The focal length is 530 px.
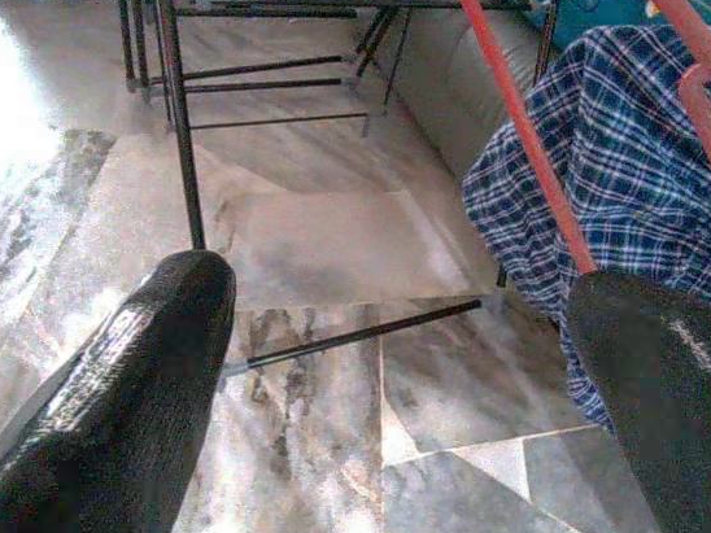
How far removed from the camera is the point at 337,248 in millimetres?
1057

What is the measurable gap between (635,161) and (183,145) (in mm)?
504

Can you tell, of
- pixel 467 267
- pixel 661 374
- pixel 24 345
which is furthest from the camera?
pixel 467 267

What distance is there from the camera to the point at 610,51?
0.319 meters

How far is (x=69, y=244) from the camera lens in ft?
3.133

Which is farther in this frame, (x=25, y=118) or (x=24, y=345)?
(x=25, y=118)

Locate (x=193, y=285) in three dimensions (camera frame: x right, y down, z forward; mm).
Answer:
(-25, 3, 84)

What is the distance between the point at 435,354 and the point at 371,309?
0.467 ft

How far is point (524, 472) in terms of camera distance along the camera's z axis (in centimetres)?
85.0

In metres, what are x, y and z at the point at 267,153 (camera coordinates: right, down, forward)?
(-0.196, -0.253, 1.188)

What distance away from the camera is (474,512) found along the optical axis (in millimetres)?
797

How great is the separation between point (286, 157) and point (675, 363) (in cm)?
116.6

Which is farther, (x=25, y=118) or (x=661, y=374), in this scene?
(x=25, y=118)

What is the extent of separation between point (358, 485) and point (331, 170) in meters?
0.676

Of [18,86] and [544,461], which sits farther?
[18,86]

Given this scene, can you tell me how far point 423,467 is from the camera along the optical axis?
82.4 centimetres

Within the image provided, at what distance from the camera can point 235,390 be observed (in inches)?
33.19

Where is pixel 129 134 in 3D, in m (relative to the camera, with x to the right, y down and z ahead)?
(-0.491, -0.287, 1.151)

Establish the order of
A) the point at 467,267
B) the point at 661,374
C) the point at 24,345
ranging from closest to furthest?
the point at 661,374 → the point at 24,345 → the point at 467,267

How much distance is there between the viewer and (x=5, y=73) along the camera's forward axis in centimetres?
120.1

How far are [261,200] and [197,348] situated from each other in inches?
41.03

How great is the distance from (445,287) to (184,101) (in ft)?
2.031

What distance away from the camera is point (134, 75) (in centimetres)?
117.8
